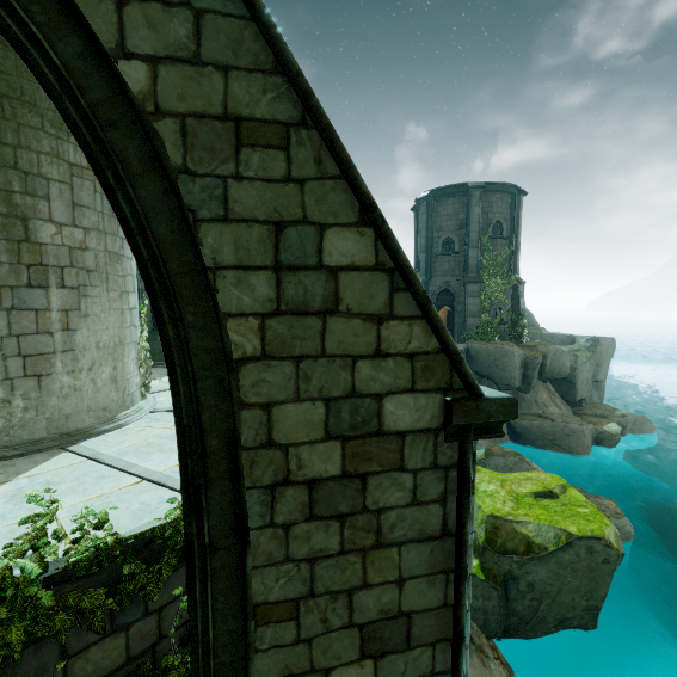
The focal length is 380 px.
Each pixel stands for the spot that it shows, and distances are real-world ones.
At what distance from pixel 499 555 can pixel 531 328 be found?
78.6 ft

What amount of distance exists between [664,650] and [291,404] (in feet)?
43.9

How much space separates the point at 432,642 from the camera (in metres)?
3.08

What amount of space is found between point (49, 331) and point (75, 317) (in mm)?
518

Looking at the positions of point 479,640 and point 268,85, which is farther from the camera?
point 479,640

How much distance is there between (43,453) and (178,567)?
4061 millimetres

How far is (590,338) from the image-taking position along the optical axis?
26.4 m

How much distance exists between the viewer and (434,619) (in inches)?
121

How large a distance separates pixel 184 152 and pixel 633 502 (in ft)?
88.4

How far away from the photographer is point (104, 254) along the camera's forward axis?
7.72 meters

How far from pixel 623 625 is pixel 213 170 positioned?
14691 mm

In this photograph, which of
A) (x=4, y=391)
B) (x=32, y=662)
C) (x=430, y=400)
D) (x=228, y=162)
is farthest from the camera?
(x=4, y=391)

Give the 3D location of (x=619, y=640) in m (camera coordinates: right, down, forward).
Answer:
(7.24, 7.81, 9.91)

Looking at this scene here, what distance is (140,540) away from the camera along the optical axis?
149 inches

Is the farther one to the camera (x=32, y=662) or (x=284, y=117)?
(x=32, y=662)

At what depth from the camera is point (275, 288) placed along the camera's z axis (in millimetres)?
2538

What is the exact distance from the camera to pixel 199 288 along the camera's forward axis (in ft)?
8.10

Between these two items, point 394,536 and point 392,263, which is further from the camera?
point 394,536

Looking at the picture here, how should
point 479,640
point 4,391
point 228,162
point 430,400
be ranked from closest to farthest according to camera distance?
point 228,162, point 430,400, point 4,391, point 479,640

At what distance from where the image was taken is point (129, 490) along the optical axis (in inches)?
202

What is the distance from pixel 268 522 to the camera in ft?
8.70

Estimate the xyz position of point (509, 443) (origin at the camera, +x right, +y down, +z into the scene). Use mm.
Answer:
(9317, 5745, 20987)

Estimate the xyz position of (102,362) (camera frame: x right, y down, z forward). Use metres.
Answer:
(-4.81, 0.49, 7.66)
